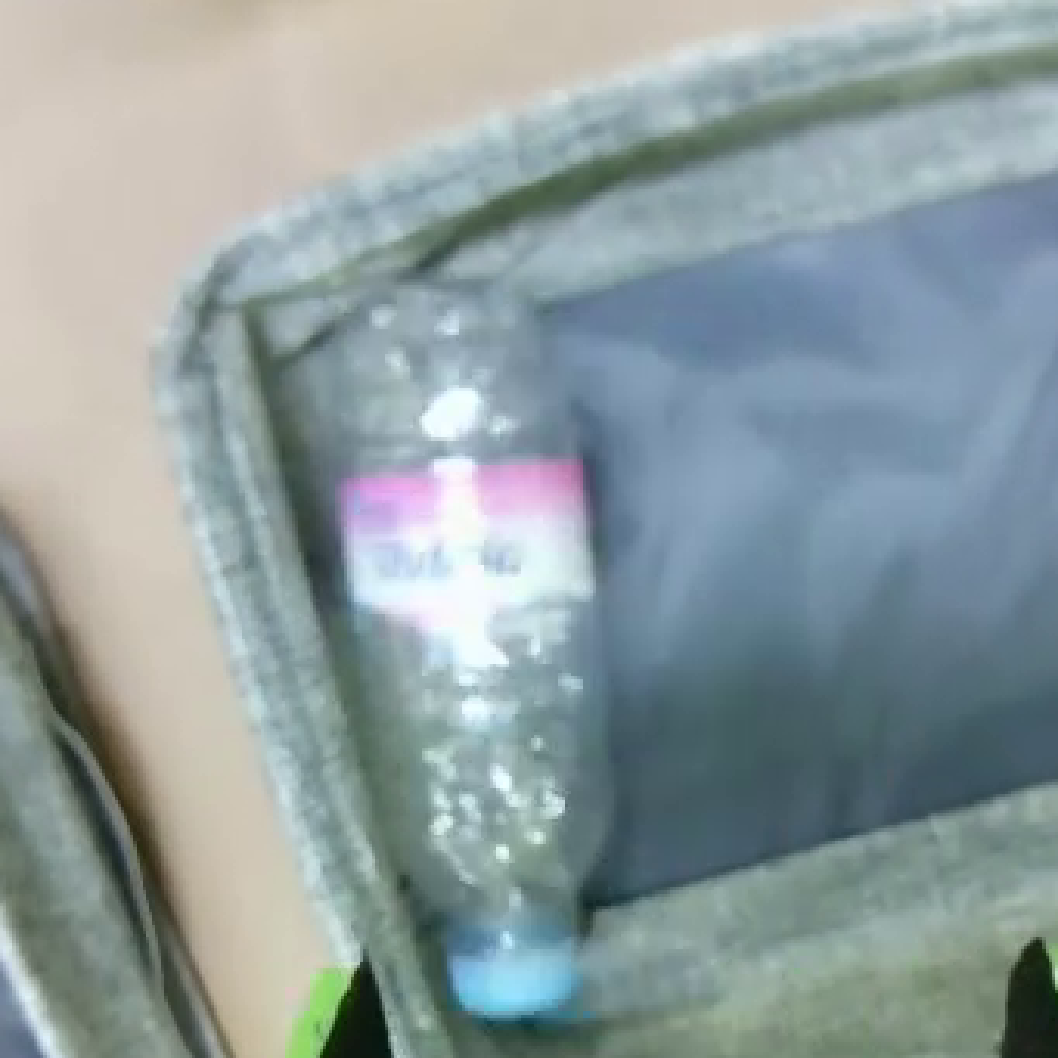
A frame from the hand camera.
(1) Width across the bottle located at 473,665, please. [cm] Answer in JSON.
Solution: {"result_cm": 5.9}
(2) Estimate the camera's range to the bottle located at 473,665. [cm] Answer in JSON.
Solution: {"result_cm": 26.4}
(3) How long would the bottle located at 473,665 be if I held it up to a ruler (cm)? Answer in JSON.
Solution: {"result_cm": 18.6}
